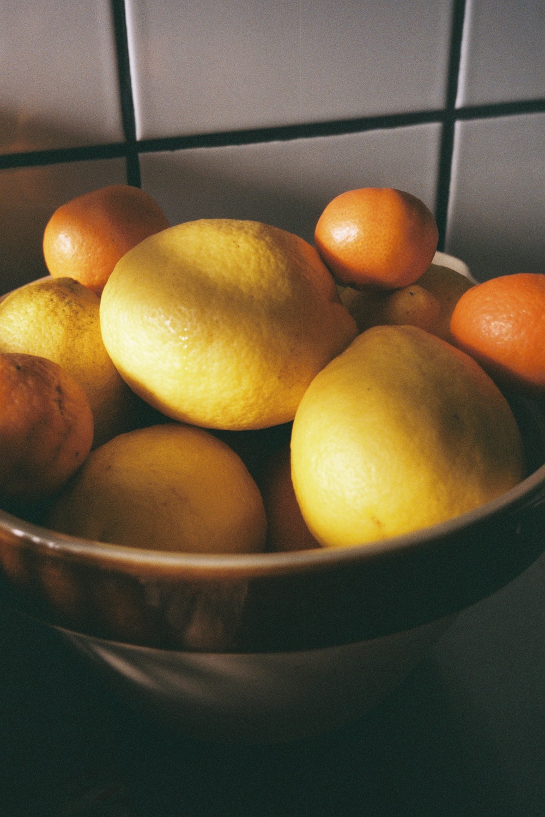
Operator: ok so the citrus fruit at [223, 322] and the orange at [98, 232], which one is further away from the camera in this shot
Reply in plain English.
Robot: Checking the citrus fruit at [223, 322] against the orange at [98, 232], the farther from the camera turns out to be the orange.
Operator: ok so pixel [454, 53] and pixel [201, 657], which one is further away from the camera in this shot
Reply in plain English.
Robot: Checking pixel [454, 53] against pixel [201, 657], the farther from the camera turns out to be pixel [454, 53].
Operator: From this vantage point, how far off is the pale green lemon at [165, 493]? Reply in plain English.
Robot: From the viewpoint of this photo, the pale green lemon at [165, 493] is 264 millimeters away.
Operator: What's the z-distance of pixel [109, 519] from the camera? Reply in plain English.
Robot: Pixel [109, 519] lies at roughly 255 millimeters from the camera.
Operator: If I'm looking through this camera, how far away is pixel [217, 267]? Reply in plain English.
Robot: From the look of it, pixel [217, 267] is 284 millimeters from the camera.
